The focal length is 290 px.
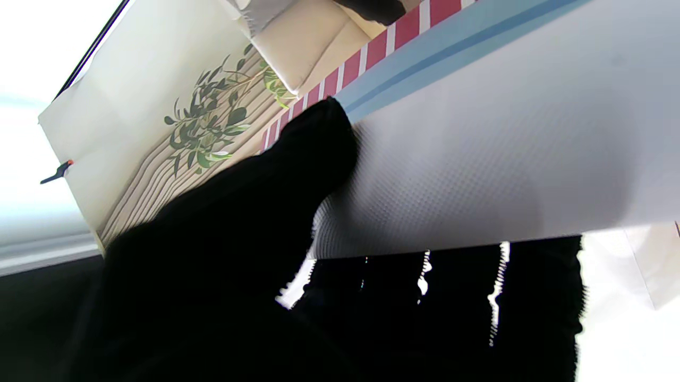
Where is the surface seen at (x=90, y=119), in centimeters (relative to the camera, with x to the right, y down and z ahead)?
(-74.9, -21.2, 83.3)

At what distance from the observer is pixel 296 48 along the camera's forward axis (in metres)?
0.65

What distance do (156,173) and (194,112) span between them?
0.18 meters

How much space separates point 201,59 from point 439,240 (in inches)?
33.14

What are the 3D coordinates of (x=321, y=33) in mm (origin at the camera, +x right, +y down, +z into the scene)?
(-60, -354, 644)

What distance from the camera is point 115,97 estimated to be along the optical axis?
2.670 feet

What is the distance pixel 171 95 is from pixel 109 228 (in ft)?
1.26

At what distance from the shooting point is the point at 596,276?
51.4cm

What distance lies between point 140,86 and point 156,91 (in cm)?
6.5

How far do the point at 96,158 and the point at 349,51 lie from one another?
2.480 ft

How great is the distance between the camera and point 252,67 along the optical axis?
0.69 metres

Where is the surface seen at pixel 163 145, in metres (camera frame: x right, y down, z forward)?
(-0.472, -0.120, 0.737)

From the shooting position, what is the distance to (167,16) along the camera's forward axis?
0.80 m

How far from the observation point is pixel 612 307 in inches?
19.58

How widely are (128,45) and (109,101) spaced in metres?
0.17

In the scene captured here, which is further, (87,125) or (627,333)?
(87,125)

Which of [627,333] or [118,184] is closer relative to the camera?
[627,333]

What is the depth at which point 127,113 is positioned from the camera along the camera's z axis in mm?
790

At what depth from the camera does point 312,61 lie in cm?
63.7

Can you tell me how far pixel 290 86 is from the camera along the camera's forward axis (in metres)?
0.64

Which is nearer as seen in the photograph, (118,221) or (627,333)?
(627,333)
